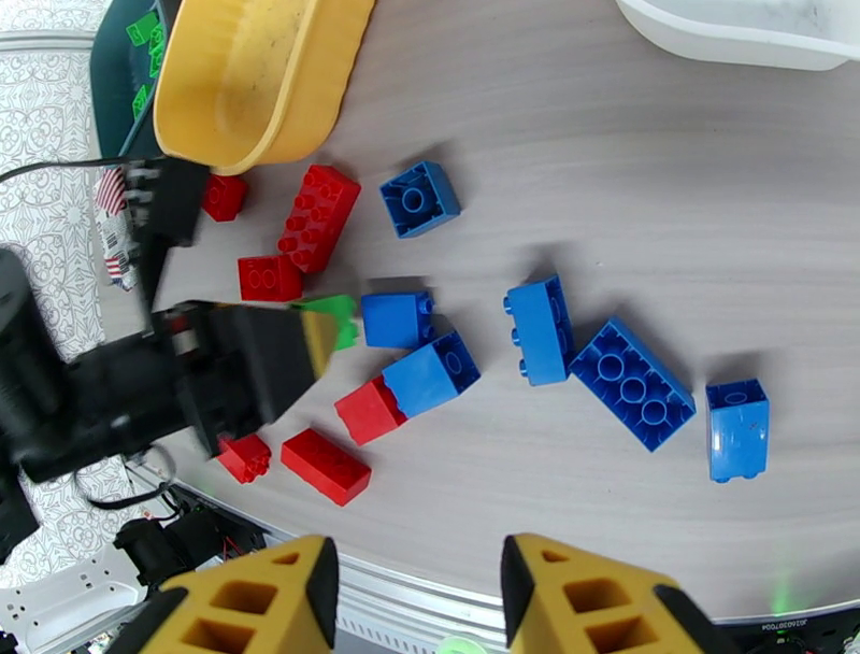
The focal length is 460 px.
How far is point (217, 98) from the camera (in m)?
0.304
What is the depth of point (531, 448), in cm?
25.5
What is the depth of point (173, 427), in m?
0.198
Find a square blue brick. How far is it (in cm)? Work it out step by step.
Location: (431, 375)
Opposite edges: (395, 396), (469, 355)
Size in pixels = sqrt((469 - 395)^2 + (396 - 355)^2) = 85 px
Real size: about 4.8 cm
Distance from the camera = focal length * real size / size in pixels = 460 * 4.8 / 85 = 26.0 cm
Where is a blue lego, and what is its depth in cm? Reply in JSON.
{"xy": [739, 404], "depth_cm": 16.5}
